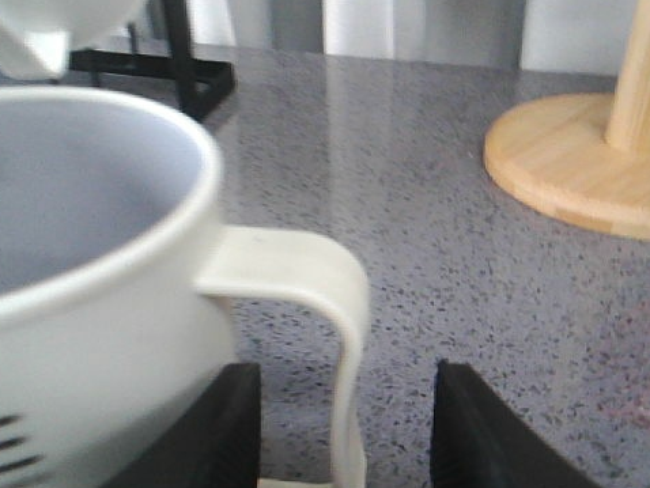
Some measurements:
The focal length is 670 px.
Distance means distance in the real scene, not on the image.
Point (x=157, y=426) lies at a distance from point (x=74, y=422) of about 1.6 cm.
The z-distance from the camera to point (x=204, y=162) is 12.1 cm.
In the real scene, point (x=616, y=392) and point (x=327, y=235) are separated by 12.7 cm, point to point.
